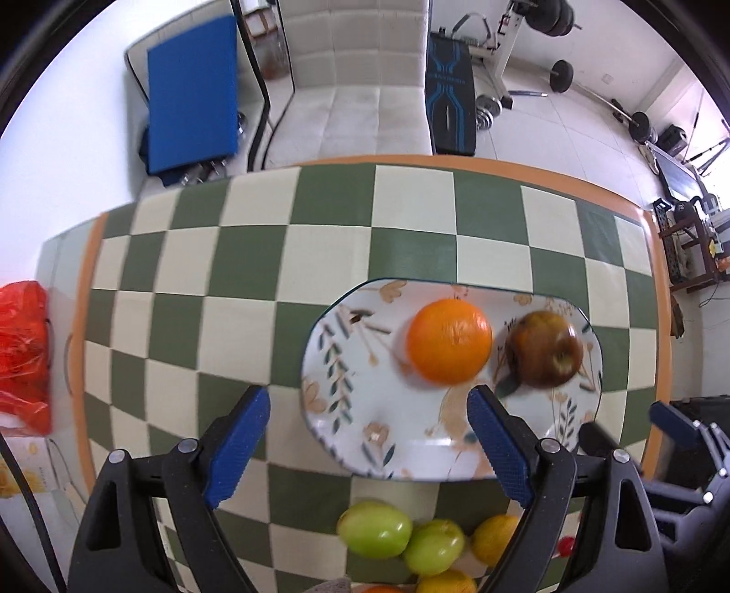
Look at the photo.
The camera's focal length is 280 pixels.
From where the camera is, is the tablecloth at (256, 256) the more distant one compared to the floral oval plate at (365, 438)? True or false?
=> true
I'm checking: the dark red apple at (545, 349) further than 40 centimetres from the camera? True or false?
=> false
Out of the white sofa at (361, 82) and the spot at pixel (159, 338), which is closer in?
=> the spot at pixel (159, 338)
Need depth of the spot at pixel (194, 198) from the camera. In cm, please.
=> 27.1 centimetres
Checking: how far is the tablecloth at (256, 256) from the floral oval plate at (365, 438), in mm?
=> 197 millimetres
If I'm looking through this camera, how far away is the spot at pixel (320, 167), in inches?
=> 10.6 inches
